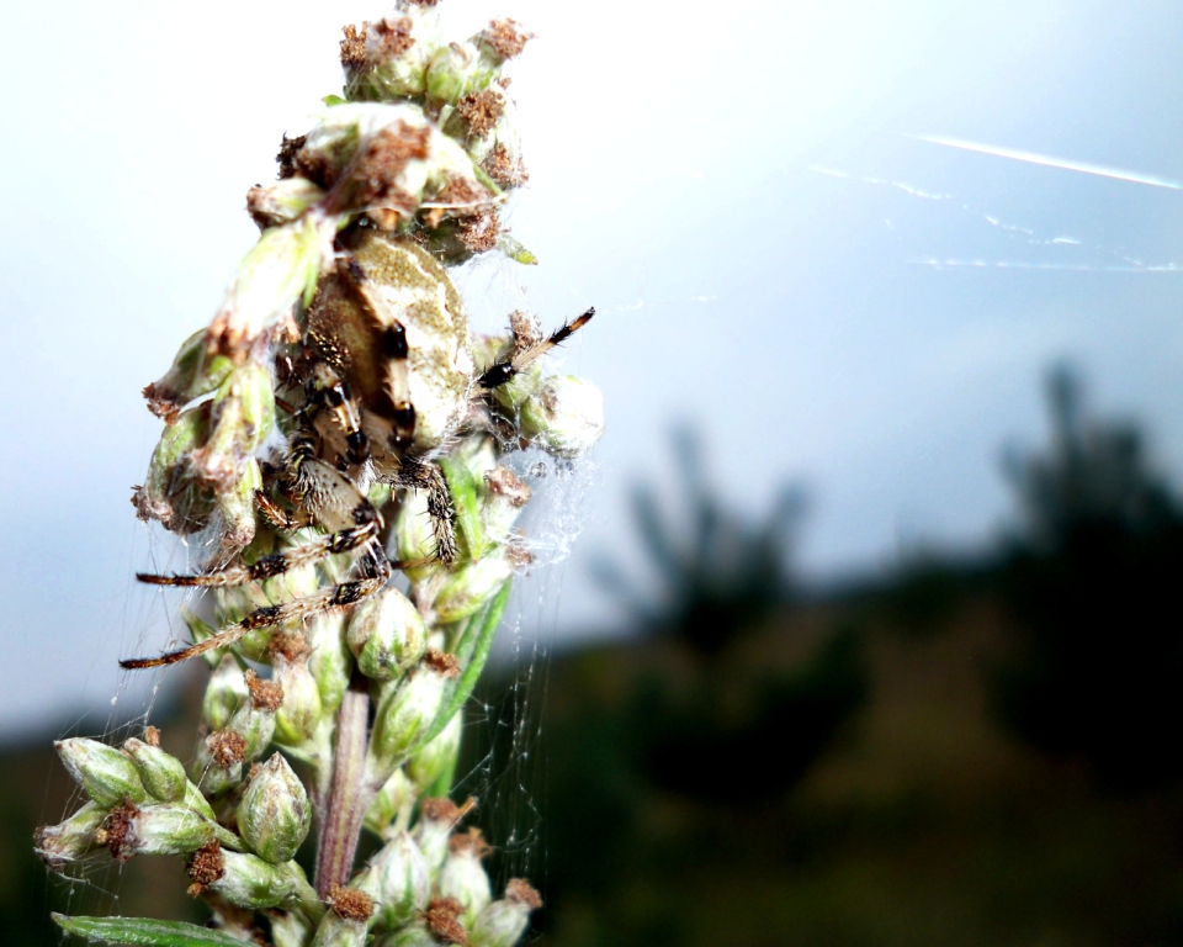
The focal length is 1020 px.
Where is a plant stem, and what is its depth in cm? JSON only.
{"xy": [345, 792], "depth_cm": 3.7}
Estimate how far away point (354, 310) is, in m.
0.033
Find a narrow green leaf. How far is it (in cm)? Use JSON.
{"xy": [471, 659], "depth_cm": 3.9}
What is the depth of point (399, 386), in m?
0.036
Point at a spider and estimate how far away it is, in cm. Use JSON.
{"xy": [364, 423], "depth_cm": 3.8}
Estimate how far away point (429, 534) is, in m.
0.038
